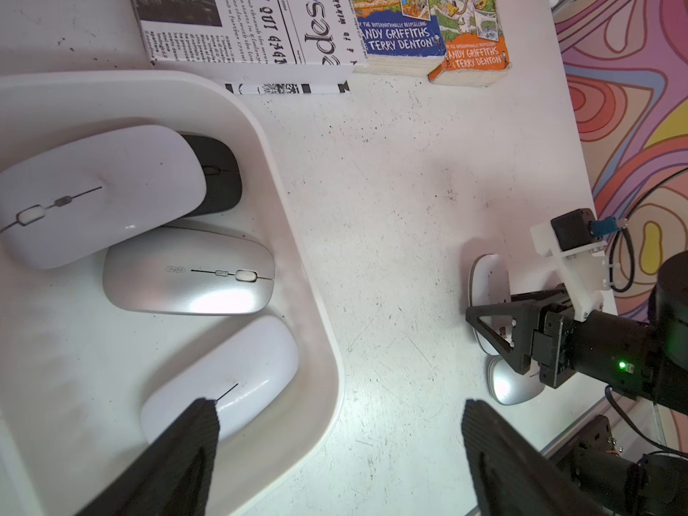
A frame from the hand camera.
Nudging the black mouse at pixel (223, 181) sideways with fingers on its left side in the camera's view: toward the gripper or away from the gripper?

toward the gripper

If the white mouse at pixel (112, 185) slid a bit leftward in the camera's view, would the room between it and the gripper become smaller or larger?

larger

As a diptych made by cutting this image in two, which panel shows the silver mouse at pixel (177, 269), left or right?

left

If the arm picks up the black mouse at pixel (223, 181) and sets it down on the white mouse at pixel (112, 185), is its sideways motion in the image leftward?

yes

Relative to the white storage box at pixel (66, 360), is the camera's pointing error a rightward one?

yes

